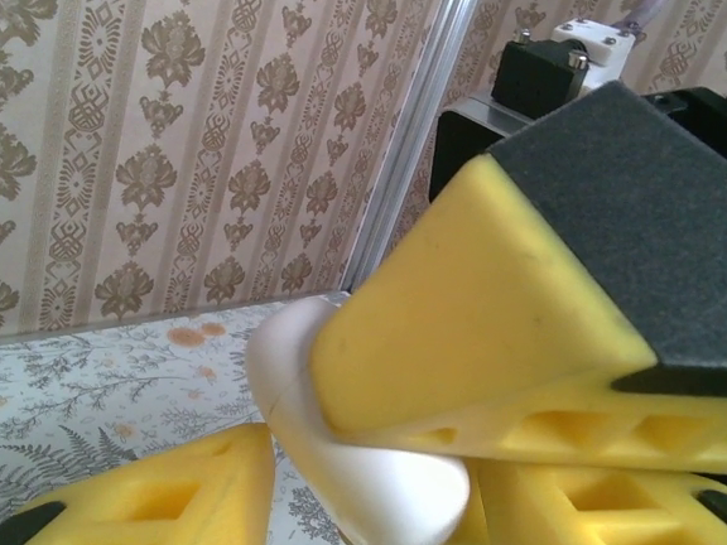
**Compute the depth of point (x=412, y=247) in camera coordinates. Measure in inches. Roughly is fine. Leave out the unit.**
3

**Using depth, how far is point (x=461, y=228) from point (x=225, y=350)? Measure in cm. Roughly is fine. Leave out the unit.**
54

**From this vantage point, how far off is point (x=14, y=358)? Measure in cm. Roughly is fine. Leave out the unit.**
44

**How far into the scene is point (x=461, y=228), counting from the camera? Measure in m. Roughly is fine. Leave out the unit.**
0.06

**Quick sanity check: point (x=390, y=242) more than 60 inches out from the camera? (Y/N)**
N

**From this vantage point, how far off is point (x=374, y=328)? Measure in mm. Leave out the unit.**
68

